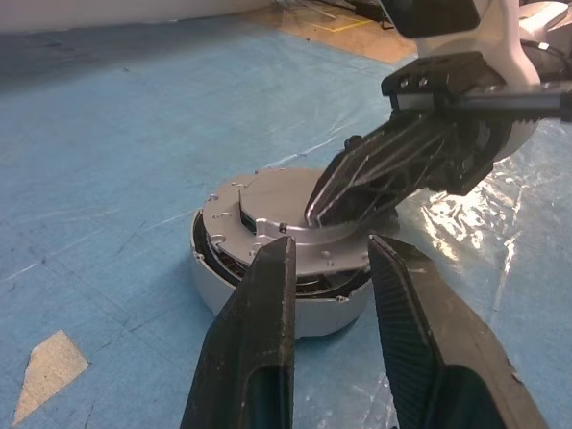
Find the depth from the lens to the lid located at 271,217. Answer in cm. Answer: 15.8
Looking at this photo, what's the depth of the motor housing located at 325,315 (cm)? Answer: 15.4
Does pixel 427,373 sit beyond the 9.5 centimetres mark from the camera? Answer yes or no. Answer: No.
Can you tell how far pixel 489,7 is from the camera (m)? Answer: 0.152
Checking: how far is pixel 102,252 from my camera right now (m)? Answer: 0.203
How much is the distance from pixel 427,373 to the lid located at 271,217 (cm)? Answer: 10.3
